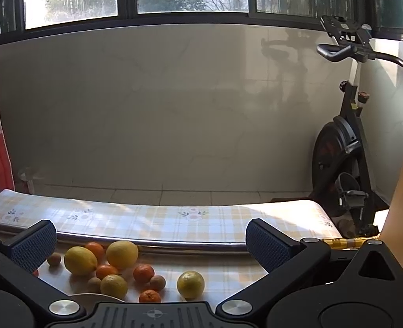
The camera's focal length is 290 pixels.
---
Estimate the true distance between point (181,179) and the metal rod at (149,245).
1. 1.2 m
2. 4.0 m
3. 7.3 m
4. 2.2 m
1

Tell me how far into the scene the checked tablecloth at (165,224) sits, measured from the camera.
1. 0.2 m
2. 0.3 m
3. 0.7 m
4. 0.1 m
3

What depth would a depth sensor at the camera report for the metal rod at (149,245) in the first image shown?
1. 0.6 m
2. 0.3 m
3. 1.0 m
1

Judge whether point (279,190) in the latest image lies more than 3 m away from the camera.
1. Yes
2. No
2

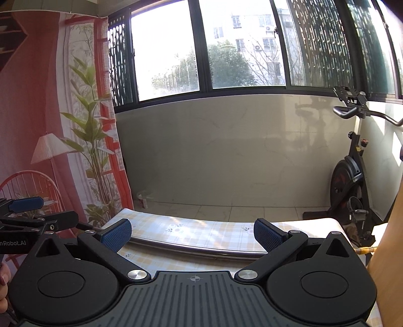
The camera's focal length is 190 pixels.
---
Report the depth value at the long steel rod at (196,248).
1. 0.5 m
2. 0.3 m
1

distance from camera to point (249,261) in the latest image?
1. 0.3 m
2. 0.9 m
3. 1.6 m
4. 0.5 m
4

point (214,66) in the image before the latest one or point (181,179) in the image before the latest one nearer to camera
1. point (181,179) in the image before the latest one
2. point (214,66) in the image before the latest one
2

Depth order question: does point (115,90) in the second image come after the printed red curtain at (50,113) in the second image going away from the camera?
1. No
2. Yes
2

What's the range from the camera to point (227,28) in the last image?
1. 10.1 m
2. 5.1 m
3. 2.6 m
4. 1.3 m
4

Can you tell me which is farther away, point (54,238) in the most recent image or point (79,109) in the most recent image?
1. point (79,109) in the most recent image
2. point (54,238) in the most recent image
1

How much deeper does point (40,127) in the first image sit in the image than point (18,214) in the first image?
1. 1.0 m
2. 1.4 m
1

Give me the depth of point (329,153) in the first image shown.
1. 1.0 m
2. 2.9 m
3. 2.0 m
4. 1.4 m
4

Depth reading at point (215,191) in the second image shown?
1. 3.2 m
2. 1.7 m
2

